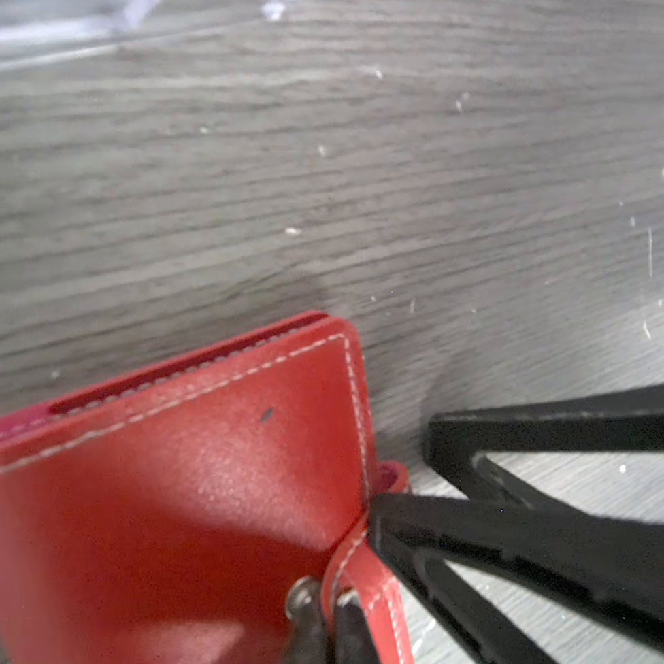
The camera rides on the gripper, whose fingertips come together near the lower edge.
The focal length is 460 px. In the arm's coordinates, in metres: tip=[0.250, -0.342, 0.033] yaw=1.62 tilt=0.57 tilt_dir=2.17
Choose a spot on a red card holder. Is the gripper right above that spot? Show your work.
Red card holder: at (140, 508)
Spot straight below the gripper: (276, 585)
Offset right in the picture ≈ -0.031 m
Offset up in the picture ≈ 0.034 m
Picture right, in the arm's axes = (cos(yaw), sin(yaw)) = (cos(1.62), sin(1.62)) = (-0.049, 0.999)
Picture up, in the arm's axes = (-sin(yaw), cos(yaw)) = (-0.999, -0.049)
Move = offset right * picture right + offset up * picture up = -0.031 * (-0.049, 0.999) + 0.034 * (-0.999, -0.049) = (-0.032, -0.033) m
New position = tip + move = (0.250, -0.342) + (-0.032, -0.033) = (0.218, -0.375) m
Length of the move = sqrt((-0.032)^2 + (-0.033)^2) = 0.046 m
Lined up (within 0.02 m)? 0.046 >= 0.02, so no
